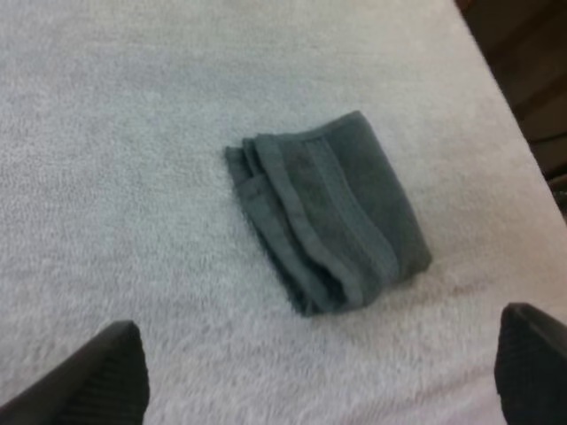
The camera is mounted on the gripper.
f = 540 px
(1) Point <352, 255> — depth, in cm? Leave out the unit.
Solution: 43.2
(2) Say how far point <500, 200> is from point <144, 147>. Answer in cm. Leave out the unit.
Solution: 40.5
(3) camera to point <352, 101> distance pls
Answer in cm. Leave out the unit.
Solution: 53.4
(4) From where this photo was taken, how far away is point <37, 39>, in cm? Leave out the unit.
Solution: 37.0
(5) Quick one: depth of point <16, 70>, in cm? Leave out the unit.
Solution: 35.1
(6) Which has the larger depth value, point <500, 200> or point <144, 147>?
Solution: point <500, 200>
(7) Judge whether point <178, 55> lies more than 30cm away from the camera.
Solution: Yes
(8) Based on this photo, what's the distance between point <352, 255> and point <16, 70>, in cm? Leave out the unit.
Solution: 27.1
